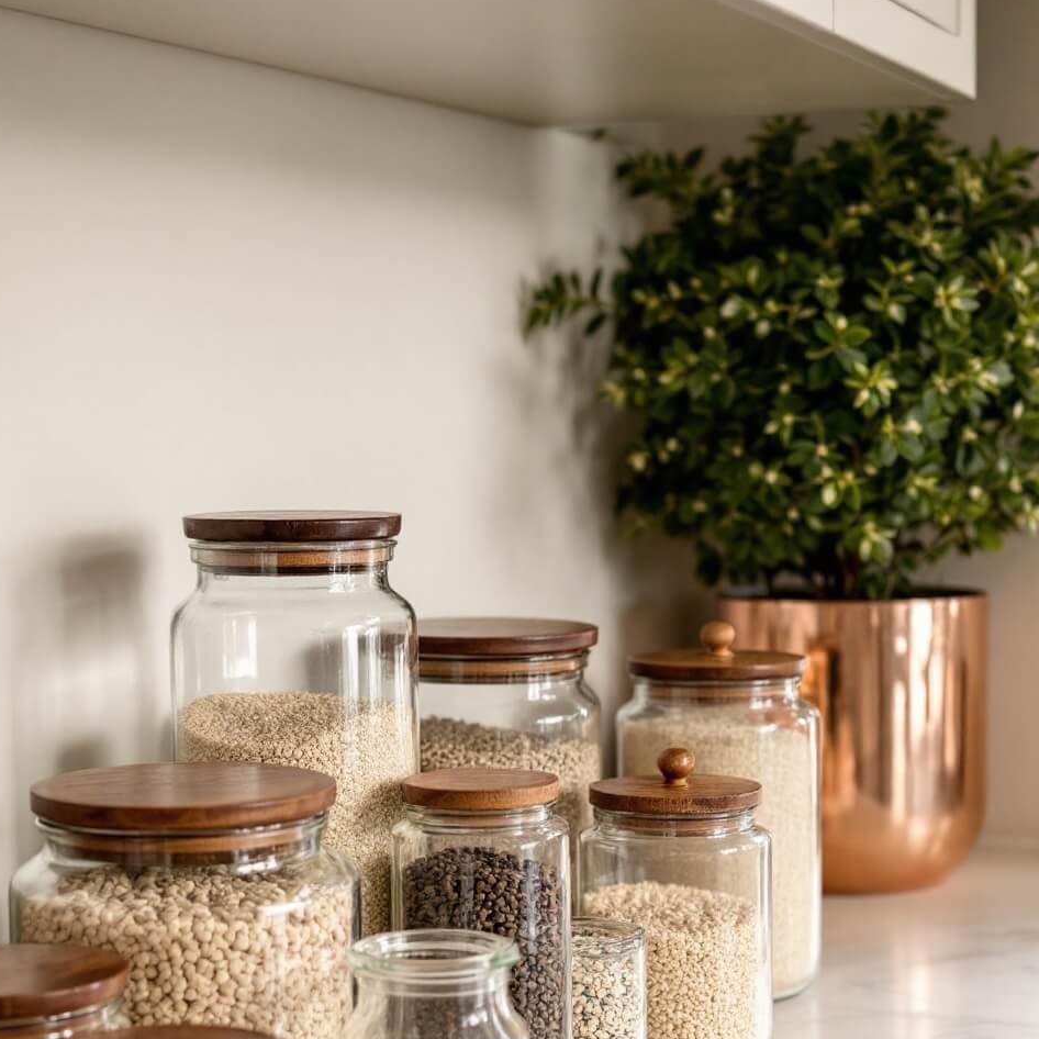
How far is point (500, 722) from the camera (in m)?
1.23
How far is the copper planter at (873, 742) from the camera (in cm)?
160.7
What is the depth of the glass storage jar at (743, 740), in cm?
135.4
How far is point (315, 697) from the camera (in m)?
1.08
